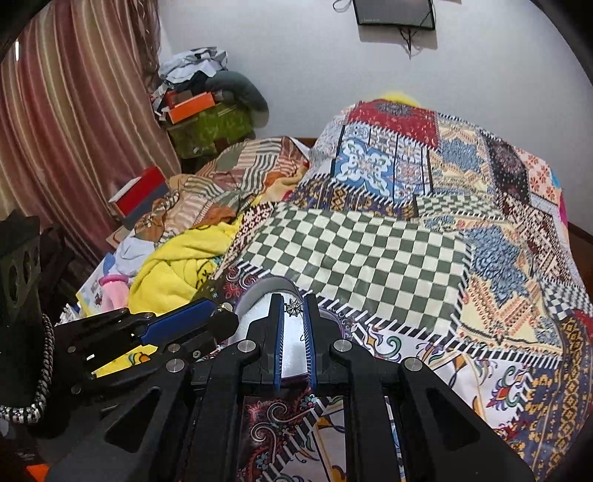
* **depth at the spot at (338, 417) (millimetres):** 141
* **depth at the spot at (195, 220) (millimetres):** 647
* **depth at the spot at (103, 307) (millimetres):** 462
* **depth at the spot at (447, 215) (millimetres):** 284
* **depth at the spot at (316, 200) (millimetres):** 405
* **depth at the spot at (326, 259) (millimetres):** 241
